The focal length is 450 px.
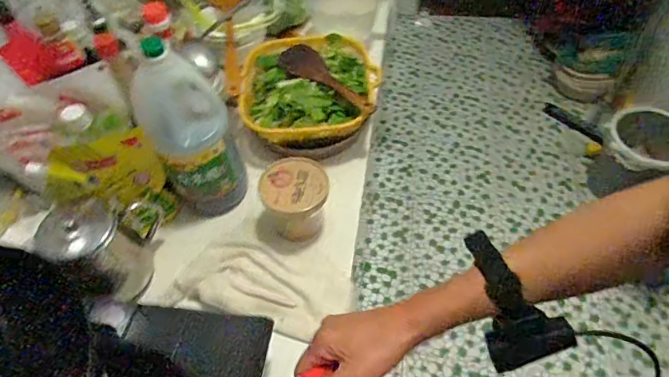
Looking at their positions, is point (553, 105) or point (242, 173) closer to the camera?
point (242, 173)

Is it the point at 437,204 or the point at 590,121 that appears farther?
the point at 590,121

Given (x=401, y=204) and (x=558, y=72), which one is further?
(x=558, y=72)

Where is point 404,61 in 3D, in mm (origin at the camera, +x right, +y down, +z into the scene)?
(379, -686, 2428)

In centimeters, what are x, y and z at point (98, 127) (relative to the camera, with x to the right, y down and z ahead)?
(-34.4, -8.9, 65.3)

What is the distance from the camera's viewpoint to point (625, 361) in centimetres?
142.7

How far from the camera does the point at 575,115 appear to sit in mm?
2182

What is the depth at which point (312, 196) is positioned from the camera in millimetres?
633

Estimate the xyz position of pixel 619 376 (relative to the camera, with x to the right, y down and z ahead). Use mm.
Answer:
(879, 580, 1382)

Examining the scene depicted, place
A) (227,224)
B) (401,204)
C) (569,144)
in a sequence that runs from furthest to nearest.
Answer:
(569,144) > (401,204) > (227,224)

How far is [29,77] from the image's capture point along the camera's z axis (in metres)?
0.671

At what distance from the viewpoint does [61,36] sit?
66.9 centimetres

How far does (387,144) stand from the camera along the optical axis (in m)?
2.015

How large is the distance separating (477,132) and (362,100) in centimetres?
145.8

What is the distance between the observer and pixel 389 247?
1.684 m

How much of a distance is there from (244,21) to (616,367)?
4.877ft

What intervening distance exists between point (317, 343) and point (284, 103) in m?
0.460

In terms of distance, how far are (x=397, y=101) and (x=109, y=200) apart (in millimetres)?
1782

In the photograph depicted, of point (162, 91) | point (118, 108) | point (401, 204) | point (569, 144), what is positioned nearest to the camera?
point (162, 91)

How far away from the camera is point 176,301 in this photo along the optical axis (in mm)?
648

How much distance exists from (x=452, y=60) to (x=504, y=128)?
0.563 metres

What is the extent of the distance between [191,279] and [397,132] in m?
1.542

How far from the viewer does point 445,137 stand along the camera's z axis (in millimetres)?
2050
